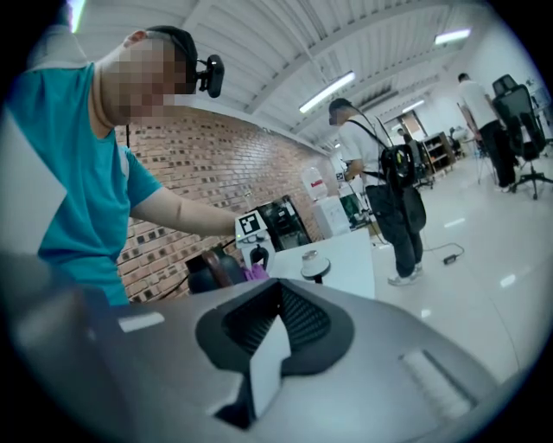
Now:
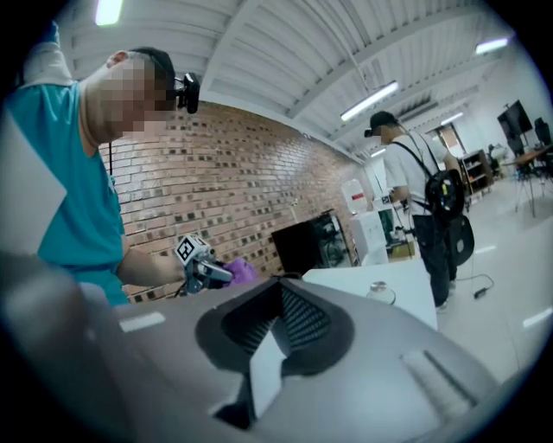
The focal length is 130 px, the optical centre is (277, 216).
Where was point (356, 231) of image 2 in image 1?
[318, 216]
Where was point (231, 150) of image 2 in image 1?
[184, 148]
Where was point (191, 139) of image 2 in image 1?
[145, 142]
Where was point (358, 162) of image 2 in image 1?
[323, 153]
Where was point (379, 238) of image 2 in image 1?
[342, 220]
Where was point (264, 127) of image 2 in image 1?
[220, 124]
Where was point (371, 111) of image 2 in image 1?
[331, 101]
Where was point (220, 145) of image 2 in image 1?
[174, 145]
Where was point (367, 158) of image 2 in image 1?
[332, 149]
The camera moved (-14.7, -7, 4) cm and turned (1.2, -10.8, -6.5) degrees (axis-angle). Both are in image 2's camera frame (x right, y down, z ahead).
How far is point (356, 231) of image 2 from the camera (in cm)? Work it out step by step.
In image 1: (318, 216)
Lens distortion: too large to triangulate
Depth ≈ 148.1 cm
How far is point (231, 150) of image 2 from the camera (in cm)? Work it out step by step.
In image 1: (184, 148)
Lens distortion: too large to triangulate
Depth ≈ 102.0 cm
